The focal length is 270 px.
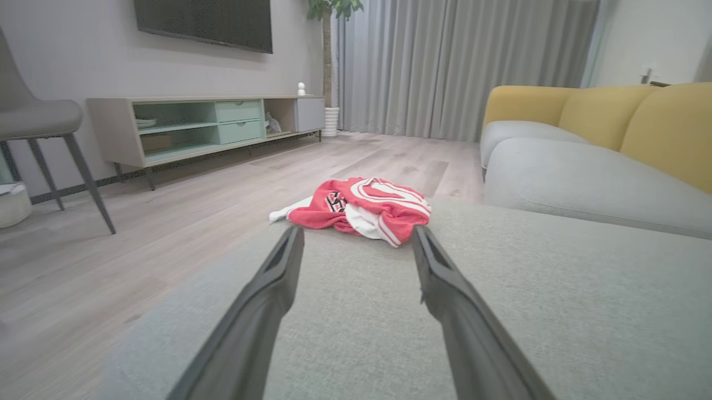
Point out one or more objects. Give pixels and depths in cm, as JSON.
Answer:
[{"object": "yellow-backed sofa", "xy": [612, 111], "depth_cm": 145.1}, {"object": "garment", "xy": [361, 209], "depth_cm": 36.5}]

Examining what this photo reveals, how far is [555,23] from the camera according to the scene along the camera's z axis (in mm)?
2810

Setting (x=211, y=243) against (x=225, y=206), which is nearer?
(x=211, y=243)

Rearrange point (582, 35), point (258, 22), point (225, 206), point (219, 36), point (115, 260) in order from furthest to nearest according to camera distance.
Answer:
1. point (582, 35)
2. point (258, 22)
3. point (219, 36)
4. point (225, 206)
5. point (115, 260)

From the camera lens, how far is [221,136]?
6.258ft

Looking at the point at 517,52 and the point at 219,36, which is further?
the point at 517,52

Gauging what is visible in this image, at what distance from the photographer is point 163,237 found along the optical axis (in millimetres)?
1082

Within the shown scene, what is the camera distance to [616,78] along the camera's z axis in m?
2.12

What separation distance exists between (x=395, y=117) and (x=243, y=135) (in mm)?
2325

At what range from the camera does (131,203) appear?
137.7cm

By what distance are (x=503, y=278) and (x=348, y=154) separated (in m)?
2.39

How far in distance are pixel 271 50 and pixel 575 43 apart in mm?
3184

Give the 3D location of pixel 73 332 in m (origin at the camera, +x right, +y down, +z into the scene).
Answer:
(-0.709, 0.303, 0.640)

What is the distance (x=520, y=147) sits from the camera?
1170mm

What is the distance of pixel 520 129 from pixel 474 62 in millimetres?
1905

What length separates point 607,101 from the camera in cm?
154.4

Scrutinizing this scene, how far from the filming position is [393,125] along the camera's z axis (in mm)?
3827

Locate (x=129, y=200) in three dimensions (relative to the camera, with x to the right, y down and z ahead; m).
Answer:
(-1.208, -0.061, 1.416)
